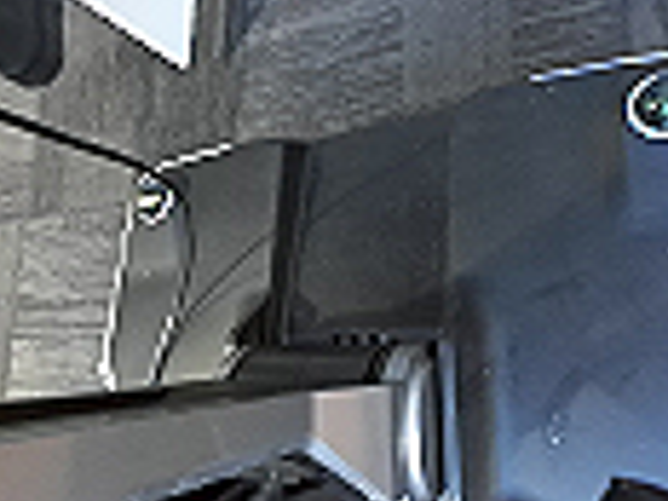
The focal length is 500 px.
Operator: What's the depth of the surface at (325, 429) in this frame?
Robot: 27.0 centimeters
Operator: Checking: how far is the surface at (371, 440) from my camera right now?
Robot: 30.0 centimeters
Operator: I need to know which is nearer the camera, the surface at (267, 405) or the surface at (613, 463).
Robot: The surface at (267, 405)
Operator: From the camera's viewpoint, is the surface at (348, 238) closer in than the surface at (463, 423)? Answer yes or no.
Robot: No
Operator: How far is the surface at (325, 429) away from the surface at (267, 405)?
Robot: 5.1 centimeters
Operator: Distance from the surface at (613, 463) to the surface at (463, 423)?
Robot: 10.6 centimeters
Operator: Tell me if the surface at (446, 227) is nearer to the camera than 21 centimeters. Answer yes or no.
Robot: No
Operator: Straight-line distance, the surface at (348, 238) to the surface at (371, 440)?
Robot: 25.9 centimeters
